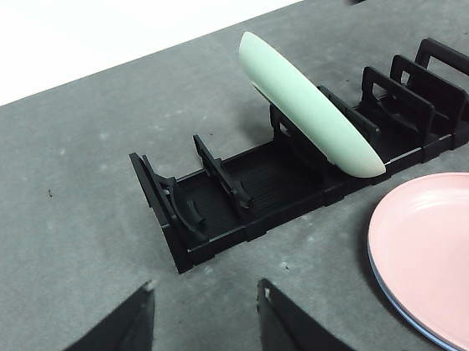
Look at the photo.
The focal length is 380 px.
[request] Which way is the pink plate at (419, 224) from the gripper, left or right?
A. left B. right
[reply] B
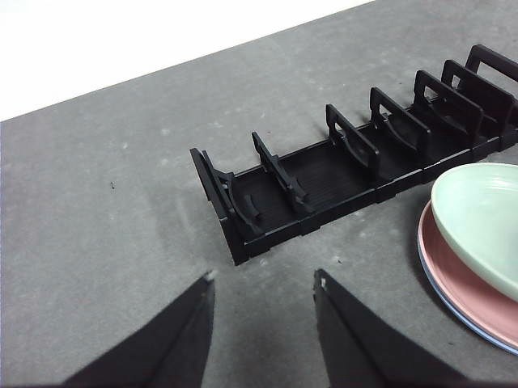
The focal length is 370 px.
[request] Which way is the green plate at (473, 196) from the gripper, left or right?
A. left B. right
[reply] B
